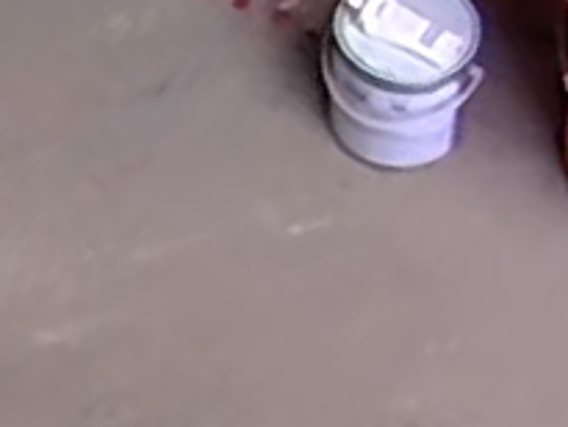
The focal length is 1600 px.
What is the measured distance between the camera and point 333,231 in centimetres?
174.4

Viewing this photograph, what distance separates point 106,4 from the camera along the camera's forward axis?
2.015 m

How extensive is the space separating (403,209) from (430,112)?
0.376ft

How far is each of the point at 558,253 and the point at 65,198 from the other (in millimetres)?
561

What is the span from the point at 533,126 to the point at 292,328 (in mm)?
404

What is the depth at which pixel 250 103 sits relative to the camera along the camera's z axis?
6.318ft

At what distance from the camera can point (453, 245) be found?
1.761m

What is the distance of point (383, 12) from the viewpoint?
173.5cm

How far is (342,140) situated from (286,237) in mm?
146

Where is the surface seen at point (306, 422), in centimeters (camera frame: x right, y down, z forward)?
(2.3, 21.4, 163.7)

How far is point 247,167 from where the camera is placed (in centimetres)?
184.6

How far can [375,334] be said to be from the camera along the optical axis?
169.3 cm

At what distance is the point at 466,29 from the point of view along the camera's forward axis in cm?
175.9

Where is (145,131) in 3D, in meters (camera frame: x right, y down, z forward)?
(-0.165, -0.097, 1.908)

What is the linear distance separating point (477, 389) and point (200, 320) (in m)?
0.301

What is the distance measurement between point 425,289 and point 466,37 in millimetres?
280

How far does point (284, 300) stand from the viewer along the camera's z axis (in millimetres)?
1707

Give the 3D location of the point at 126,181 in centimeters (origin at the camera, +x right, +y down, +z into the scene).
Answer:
(-18.2, -3.7, 185.3)
